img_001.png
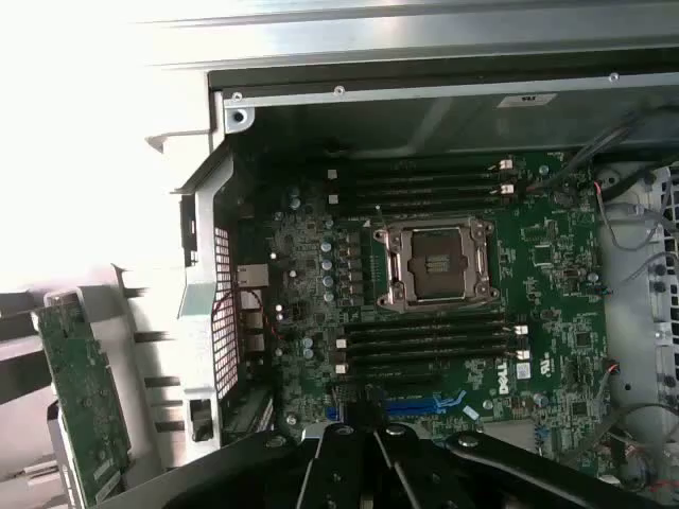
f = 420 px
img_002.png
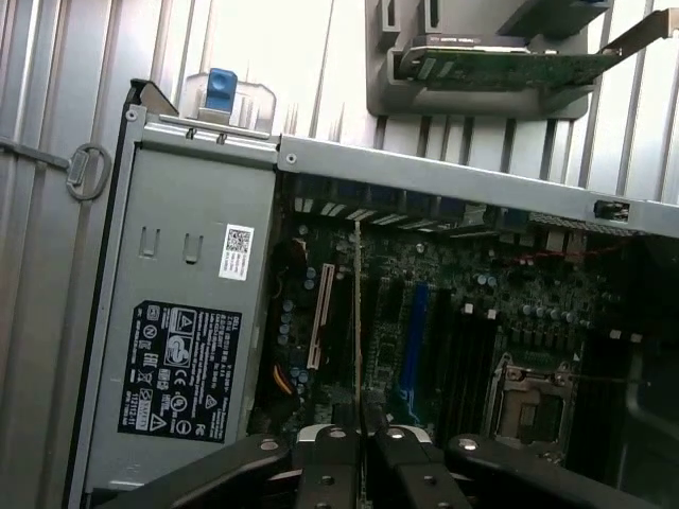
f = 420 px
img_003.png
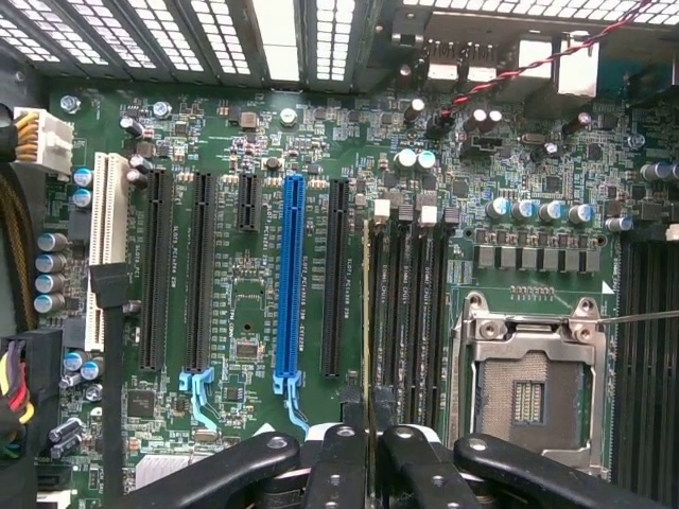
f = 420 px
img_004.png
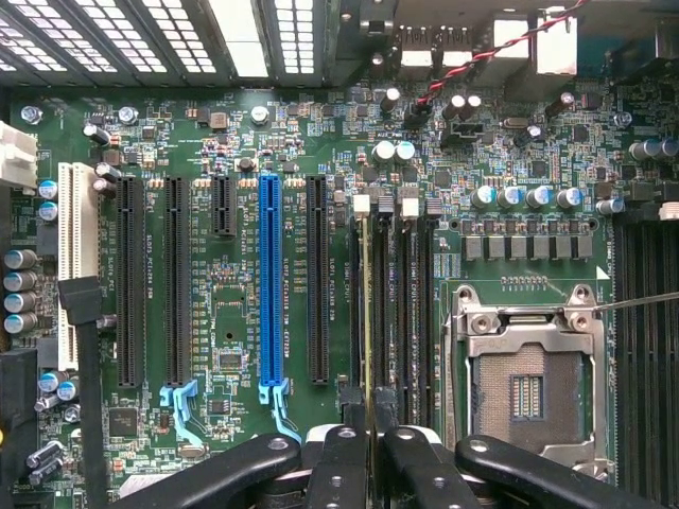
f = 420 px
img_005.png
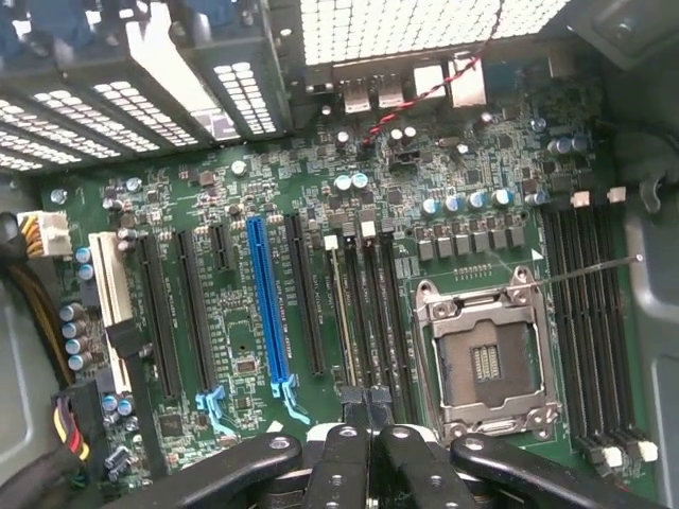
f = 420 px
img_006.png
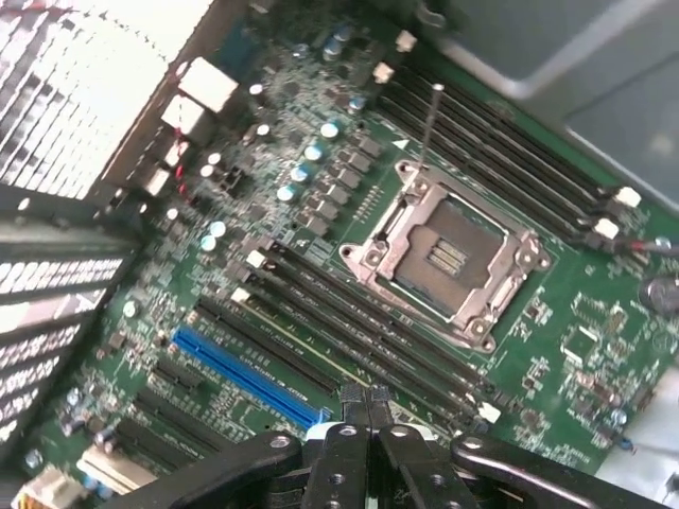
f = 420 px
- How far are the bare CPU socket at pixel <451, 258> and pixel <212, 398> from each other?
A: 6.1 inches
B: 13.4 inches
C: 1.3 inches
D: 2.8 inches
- A
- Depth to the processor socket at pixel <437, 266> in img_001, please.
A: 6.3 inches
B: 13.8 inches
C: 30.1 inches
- B
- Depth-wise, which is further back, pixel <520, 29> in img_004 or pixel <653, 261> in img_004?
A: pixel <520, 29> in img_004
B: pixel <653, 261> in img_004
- B
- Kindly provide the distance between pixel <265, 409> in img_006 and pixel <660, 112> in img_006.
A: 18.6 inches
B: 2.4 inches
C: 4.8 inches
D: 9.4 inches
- D
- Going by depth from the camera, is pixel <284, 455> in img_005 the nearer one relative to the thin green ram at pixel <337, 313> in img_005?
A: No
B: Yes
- B
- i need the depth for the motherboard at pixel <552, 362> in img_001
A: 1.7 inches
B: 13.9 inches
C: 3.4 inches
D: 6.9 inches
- B
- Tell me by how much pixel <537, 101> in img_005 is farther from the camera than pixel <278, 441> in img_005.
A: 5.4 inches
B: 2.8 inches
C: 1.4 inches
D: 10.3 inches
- A
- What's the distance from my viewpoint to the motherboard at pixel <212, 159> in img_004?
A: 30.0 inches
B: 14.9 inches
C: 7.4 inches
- C
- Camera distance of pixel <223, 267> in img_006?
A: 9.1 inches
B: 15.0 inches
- A
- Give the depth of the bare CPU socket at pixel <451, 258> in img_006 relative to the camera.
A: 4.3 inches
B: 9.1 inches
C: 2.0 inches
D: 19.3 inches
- B
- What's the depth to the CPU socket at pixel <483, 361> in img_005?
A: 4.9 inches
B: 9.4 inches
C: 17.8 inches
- B
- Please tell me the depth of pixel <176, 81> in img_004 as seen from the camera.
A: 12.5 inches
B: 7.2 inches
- B
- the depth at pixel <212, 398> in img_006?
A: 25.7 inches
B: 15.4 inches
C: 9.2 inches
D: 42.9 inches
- C
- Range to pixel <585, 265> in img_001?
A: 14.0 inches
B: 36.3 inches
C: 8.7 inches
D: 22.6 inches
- A
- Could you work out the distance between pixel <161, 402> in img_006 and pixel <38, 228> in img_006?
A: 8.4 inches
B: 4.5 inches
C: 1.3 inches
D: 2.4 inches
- B
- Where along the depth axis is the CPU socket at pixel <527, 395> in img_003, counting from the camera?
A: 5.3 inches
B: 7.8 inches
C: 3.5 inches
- B
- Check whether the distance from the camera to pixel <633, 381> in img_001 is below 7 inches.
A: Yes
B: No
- B
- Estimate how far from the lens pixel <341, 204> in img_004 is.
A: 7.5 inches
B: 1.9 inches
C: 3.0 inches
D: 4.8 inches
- A
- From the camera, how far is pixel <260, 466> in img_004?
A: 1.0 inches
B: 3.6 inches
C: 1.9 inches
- B
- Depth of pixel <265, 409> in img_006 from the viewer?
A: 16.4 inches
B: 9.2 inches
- B
